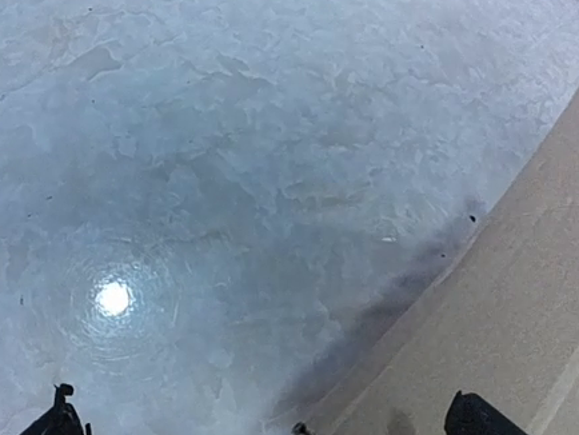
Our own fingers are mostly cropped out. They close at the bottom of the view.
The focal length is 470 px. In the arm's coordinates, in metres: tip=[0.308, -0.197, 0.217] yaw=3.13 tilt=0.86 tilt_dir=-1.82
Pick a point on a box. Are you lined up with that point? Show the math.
Box: pixel (530, 323)
Going straight down, the gripper lands at: (179, 391)
Offset right in the image: about 0.095 m
Offset up in the image: about 0.021 m
Image right, in the arm's axes = (cos(yaw), sin(yaw)) = (cos(3.13), sin(3.13)) = (-1.000, 0.012)
Image up, in the arm's axes = (-sin(yaw), cos(yaw)) = (-0.012, -1.000)
Move = offset right * image right + offset up * image up = 0.095 * (-1.000, 0.012) + 0.021 * (-0.012, -1.000) = (-0.095, -0.020) m
New position = tip + move = (0.308, -0.197) + (-0.095, -0.020) = (0.213, -0.217) m
Length of the move = sqrt((-0.095)^2 + (-0.020)^2) = 0.097 m
Lined up (within 0.02 m)? 0.097 >= 0.02, so no
